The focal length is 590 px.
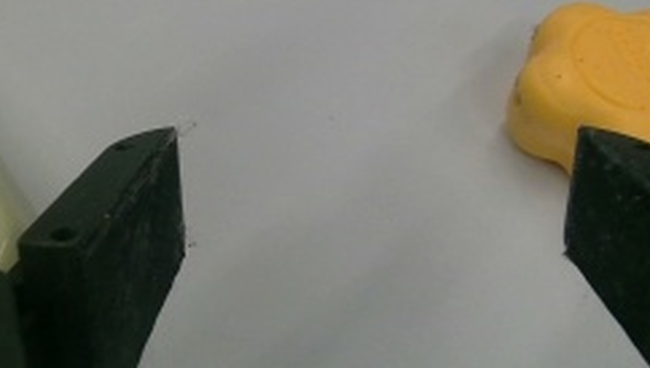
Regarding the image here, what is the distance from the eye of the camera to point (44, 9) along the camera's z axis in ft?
0.75

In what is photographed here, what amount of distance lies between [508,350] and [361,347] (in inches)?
1.59

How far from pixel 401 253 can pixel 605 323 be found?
5.9 centimetres

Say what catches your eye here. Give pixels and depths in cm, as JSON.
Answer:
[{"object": "soap", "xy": [624, 79], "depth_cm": 16.6}]

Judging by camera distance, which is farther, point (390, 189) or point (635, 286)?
point (390, 189)

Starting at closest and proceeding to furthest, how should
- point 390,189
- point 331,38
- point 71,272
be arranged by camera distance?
point 71,272, point 390,189, point 331,38

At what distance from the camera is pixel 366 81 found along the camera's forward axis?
0.687 feet

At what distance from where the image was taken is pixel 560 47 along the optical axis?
172mm

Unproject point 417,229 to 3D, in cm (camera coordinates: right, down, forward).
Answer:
(2.8, 1.4, 18.2)

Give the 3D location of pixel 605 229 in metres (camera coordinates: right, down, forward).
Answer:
(0.043, 0.007, 0.091)

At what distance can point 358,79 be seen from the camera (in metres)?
0.21

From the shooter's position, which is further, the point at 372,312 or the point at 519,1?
the point at 519,1

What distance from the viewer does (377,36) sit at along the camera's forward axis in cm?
22.0

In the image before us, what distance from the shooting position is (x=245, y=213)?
0.18 metres

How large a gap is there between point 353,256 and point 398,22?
0.10 metres

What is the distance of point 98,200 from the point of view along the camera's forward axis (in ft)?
0.25

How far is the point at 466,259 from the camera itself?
0.18 meters

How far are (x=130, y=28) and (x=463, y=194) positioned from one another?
141mm
